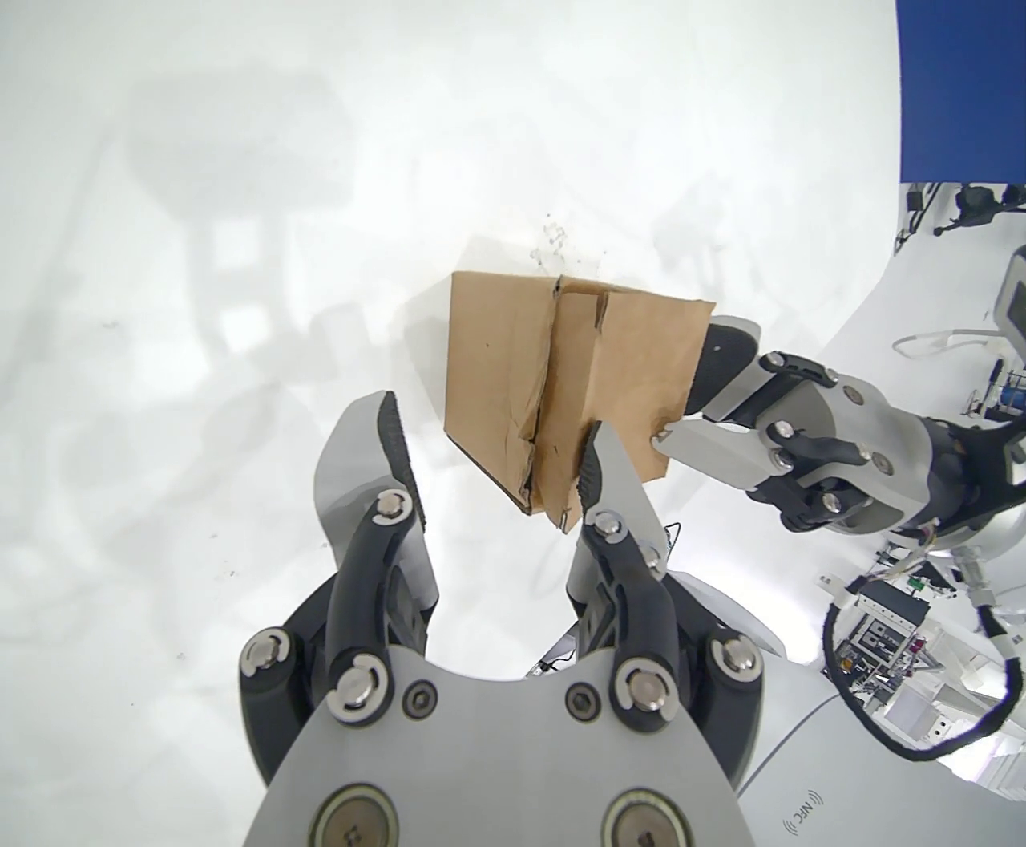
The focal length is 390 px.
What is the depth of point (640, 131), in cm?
19.2
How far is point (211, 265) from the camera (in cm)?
12.9
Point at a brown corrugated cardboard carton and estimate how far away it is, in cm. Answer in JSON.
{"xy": [547, 357], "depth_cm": 12.9}
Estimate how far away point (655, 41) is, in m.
0.176
